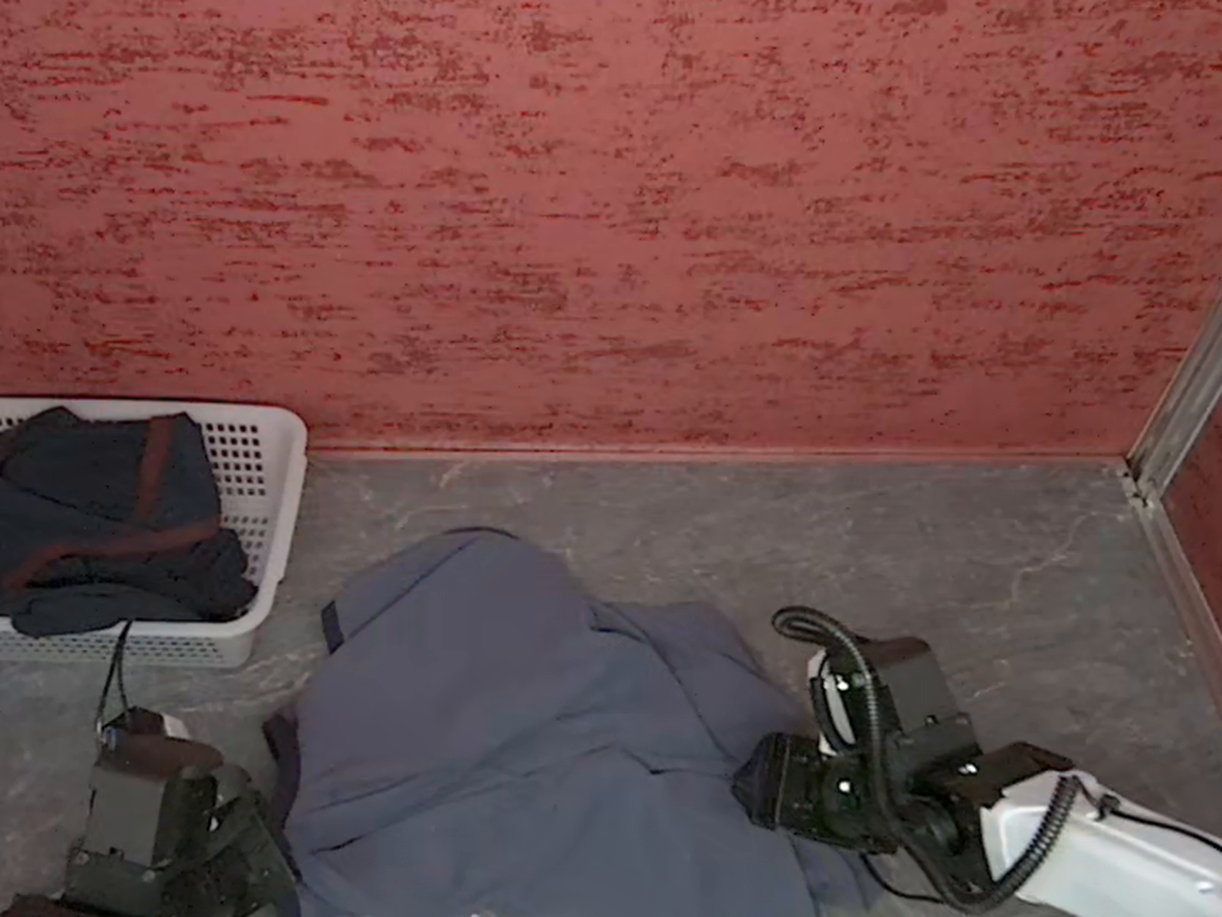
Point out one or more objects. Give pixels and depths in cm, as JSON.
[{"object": "dark navy maroon-trimmed tank top", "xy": [61, 523], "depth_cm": 107.5}, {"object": "white plastic laundry basket", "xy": [257, 450], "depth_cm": 115.6}]
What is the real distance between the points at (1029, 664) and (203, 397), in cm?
82.4
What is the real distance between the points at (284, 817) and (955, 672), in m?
0.60
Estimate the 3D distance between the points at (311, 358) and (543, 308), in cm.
23.3
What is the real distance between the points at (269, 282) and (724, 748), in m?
0.58
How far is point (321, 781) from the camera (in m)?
0.90
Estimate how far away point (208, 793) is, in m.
0.65
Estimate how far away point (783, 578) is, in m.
1.15
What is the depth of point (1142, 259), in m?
1.10
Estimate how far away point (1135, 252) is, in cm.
109.1
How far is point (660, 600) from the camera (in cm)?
112.2
